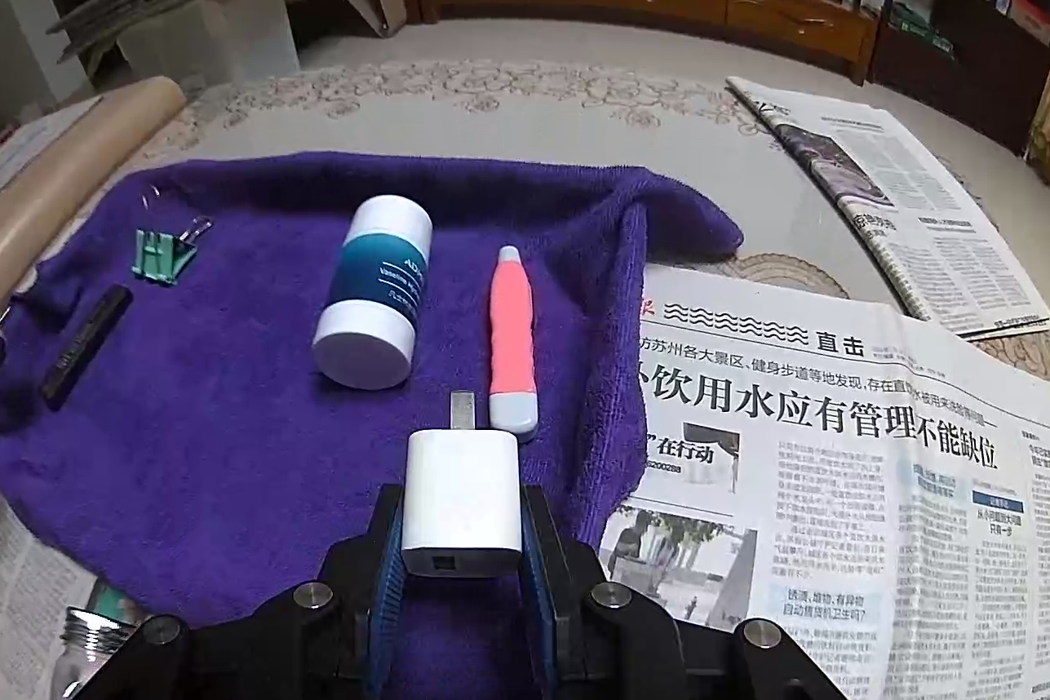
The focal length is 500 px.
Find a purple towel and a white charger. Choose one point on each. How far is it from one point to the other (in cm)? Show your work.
Purple towel: pixel (204, 465), depth ≈ 17.7 cm
White charger: pixel (462, 524), depth ≈ 10.1 cm
Gap in the image plane ≈ 10.1 cm
Depth gap = 17.7 - 10.1 = 7.6 cm
Straight-line distance = √(gap in the image plane² + depth gap²) = √(10.1² + 7.6²) = 12.6 cm
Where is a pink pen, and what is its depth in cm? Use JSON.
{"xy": [512, 399], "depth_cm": 16.4}
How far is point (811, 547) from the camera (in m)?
0.134
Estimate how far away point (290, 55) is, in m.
1.356
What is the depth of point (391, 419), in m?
0.179
